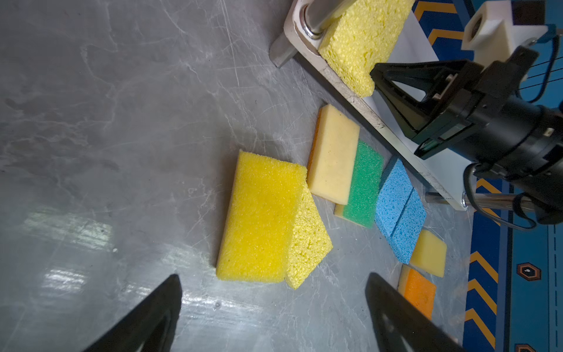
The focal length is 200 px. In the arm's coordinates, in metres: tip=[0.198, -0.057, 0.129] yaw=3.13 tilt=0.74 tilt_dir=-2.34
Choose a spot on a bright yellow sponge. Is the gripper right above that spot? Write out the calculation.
Bright yellow sponge: at (360, 37)
Going straight down, the gripper lands at: (206, 232)
Gap right in the picture ≈ 0.125 m
Gap up in the picture ≈ 0.180 m
Picture right, in the arm's axes = (cos(yaw), sin(yaw)) = (cos(3.13), sin(3.13)) = (-1.000, 0.012)
Picture up, in the arm's axes = (-sin(yaw), cos(yaw)) = (-0.012, -1.000)
Move = gap right * picture right + gap up * picture up = 0.125 * (-1.000, 0.012) + 0.180 * (-0.012, -1.000) = (-0.127, -0.178) m
New position = tip + move = (0.198, -0.057) + (-0.127, -0.178) = (0.071, -0.235) m
Length of the move = sqrt((-0.127)^2 + (-0.178)^2) = 0.219 m
Lined up (within 0.02 m)? 0.219 >= 0.02, so no
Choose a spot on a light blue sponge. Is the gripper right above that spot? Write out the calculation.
Light blue sponge: at (396, 188)
Going straight down, the gripper lands at: (206, 232)
Gap right in the picture ≈ 0.337 m
Gap up in the picture ≈ 0.034 m
Picture right, in the arm's axes = (cos(yaw), sin(yaw)) = (cos(3.13), sin(3.13)) = (-1.000, 0.012)
Picture up, in the arm's axes = (-sin(yaw), cos(yaw)) = (-0.012, -1.000)
Move = gap right * picture right + gap up * picture up = 0.337 * (-1.000, 0.012) + 0.034 * (-0.012, -1.000) = (-0.337, -0.030) m
New position = tip + move = (0.198, -0.057) + (-0.337, -0.030) = (-0.139, -0.087) m
Length of the move = sqrt((-0.337)^2 + (-0.030)^2) = 0.338 m
Lined up (within 0.02 m)? 0.338 >= 0.02, so no
